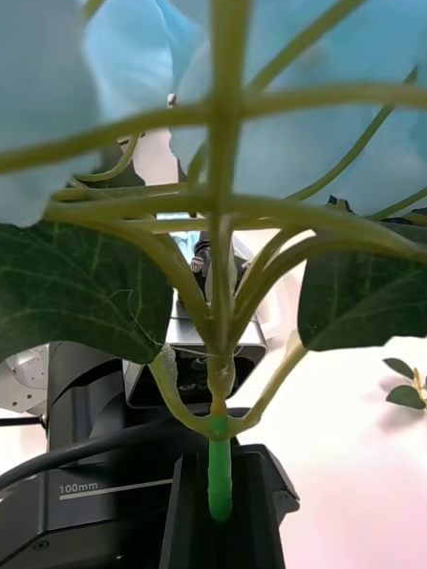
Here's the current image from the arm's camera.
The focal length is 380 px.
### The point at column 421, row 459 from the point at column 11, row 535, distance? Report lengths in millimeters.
427mm

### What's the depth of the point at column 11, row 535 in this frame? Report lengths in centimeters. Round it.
12cm

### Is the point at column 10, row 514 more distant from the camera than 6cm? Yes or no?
yes

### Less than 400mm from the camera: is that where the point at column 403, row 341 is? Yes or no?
no

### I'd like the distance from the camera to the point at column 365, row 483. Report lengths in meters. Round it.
0.40m

